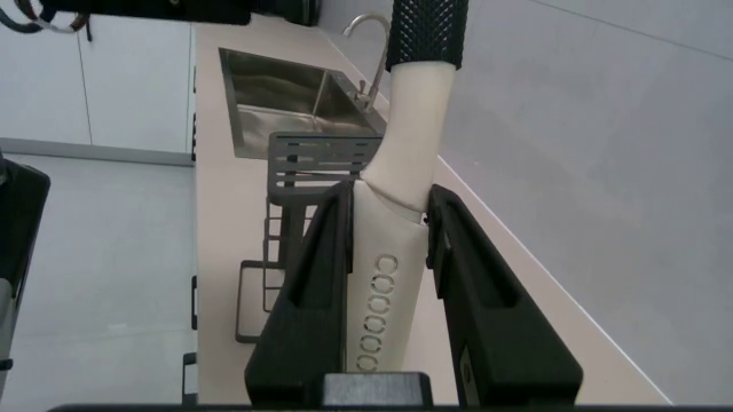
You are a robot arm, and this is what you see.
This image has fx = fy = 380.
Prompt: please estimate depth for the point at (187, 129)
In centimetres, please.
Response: Approximately 170.8 centimetres.

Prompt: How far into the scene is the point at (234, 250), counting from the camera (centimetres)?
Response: Approximately 46.6 centimetres.

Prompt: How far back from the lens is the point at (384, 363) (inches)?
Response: Approximately 5.3 inches.

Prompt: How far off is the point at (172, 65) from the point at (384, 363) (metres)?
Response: Approximately 1.716 metres.

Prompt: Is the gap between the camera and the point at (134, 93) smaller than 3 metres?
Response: Yes.

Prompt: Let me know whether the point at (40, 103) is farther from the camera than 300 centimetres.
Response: No.

